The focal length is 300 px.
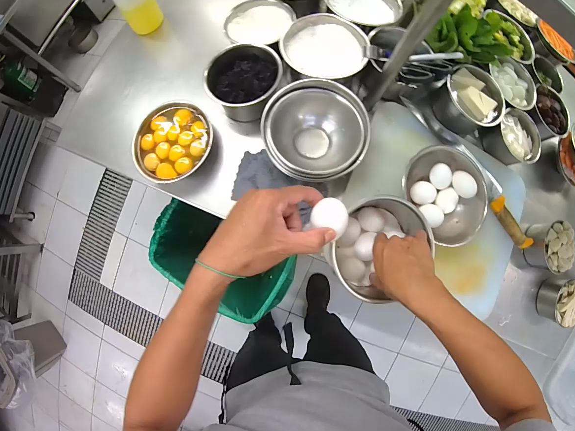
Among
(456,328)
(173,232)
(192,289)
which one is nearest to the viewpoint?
(192,289)

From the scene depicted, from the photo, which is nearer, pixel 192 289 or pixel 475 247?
pixel 192 289

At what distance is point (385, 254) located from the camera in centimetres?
39.2

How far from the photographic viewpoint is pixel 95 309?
4.554ft

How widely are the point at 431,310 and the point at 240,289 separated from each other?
26.67 inches

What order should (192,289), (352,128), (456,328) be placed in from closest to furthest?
(192,289)
(456,328)
(352,128)

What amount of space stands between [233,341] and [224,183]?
1151 millimetres

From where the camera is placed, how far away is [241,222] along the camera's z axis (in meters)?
0.29

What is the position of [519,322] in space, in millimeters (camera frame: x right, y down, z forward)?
(564, 245, 542)

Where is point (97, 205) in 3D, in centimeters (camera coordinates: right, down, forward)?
(-105.8, -8.5, 144.3)

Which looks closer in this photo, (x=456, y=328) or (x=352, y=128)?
(x=456, y=328)

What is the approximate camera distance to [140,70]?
1.941 feet

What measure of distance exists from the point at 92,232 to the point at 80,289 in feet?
1.09

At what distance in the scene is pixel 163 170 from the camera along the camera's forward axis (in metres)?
0.52

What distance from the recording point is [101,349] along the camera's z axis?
54.22 inches

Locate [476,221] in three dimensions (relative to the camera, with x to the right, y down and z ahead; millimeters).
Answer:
(341, 2, 476)

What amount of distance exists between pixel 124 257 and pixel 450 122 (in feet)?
4.92

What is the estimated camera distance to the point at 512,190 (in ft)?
1.72

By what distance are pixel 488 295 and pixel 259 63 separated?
2.170ft

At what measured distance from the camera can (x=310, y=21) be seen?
0.50 metres

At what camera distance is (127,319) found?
1.42 metres

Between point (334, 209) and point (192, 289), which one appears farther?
point (334, 209)

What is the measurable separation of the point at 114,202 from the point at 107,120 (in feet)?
3.43
